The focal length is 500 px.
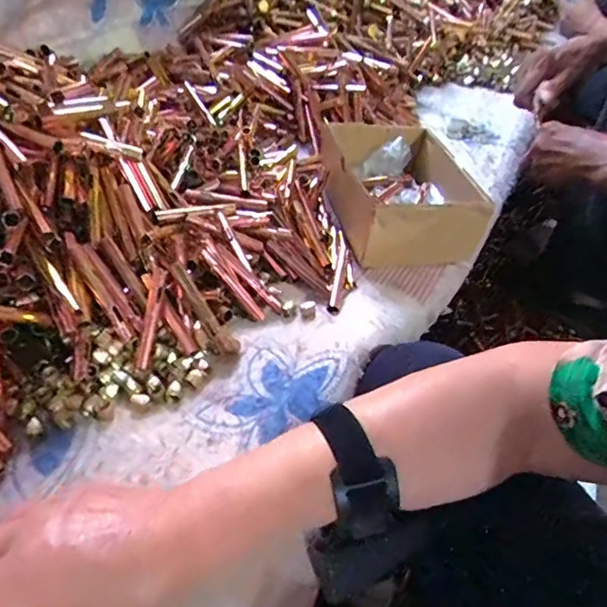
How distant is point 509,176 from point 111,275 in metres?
0.536

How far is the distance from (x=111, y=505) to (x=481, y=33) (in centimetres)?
97.8

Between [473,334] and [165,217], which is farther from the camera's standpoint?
[473,334]

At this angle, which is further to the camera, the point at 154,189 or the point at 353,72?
the point at 353,72

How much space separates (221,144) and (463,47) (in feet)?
1.898

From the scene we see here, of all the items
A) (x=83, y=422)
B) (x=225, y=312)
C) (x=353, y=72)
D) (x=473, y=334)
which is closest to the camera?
(x=83, y=422)

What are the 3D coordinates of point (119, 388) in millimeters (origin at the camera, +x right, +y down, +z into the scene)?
(-141, 65, 380)

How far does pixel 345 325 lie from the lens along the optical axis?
0.426 metres

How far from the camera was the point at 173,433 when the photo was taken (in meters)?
0.352

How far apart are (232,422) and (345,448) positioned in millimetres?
111

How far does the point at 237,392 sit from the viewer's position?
38.0cm

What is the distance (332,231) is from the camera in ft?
1.733

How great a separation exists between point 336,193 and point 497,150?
12.27 inches

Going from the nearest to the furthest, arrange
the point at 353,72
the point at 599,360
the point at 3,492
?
1. the point at 599,360
2. the point at 3,492
3. the point at 353,72

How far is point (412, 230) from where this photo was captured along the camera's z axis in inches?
19.31

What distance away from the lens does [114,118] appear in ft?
1.400

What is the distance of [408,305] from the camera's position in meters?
0.464

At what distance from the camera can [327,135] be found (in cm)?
57.3

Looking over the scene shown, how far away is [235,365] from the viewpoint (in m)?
0.398

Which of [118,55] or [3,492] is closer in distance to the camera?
[3,492]

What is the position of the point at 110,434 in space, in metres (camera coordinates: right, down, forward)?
(-0.137, 0.093, 0.352)

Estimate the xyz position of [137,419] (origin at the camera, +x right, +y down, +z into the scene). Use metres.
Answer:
(-0.121, 0.085, 0.363)

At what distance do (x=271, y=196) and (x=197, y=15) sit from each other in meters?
0.505
